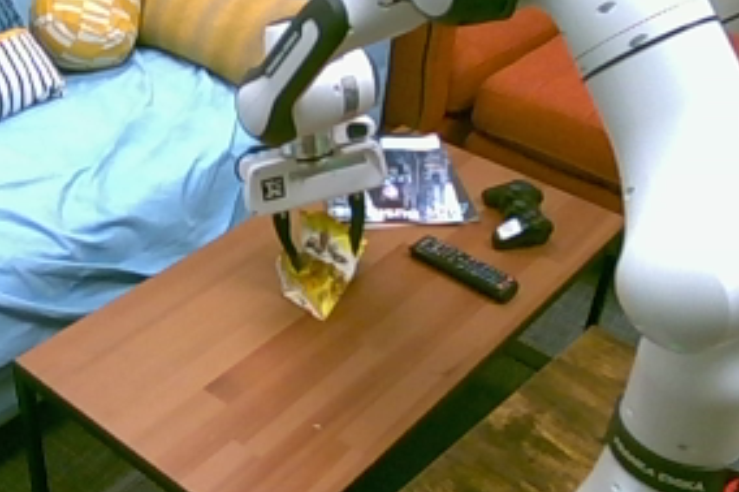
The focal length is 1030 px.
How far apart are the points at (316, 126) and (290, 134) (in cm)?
3.8
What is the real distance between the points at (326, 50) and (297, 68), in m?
0.053
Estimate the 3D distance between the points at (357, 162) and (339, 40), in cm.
34.4
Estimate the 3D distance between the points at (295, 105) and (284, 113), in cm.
1.6
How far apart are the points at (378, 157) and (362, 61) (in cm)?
18.8
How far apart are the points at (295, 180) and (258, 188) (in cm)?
5.1
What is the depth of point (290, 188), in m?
1.391
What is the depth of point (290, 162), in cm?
137.7
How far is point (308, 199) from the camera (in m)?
1.402
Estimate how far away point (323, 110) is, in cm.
122.8
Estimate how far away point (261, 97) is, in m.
1.203
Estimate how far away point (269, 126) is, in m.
1.211
